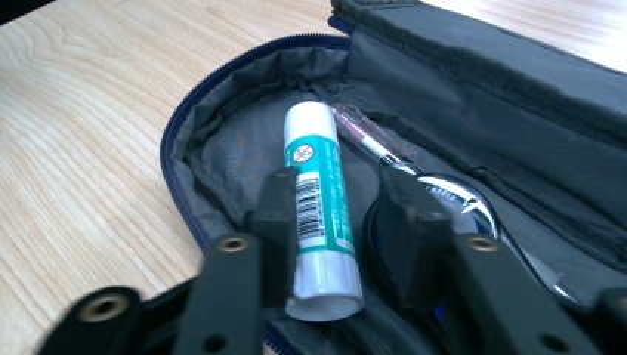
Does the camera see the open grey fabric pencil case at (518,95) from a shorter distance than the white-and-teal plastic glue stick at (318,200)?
no

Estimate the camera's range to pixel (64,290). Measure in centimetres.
14.7

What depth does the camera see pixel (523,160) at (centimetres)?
13.7

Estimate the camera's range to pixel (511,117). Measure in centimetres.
13.4

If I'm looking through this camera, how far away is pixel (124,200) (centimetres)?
17.3

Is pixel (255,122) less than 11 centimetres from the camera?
no

